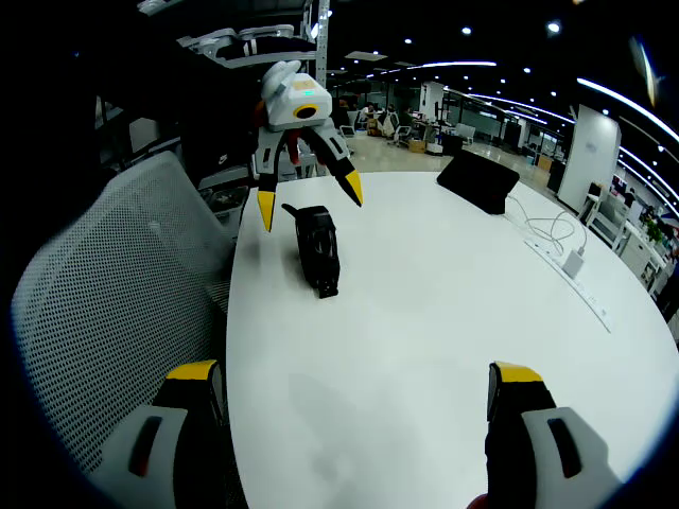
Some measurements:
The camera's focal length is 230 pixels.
pixel (434, 110) depth value: 473.9 centimetres
front-most of pixel (358, 283), pixel (238, 355): Pixel (238, 355)
pixel (416, 388) or pixel (395, 97) in front: Pixel (416, 388)
3D dist pixel (434, 110) to pixel (358, 283): 642.7 centimetres
camera depth of pixel (274, 279): 30.1 centimetres
pixel (180, 218) camera range: 23.7 centimetres
3D distance between pixel (238, 355) and pixel (274, 279): 12.2 centimetres
spatial distance pixel (416, 388) to pixel (395, 97): 671.7 centimetres
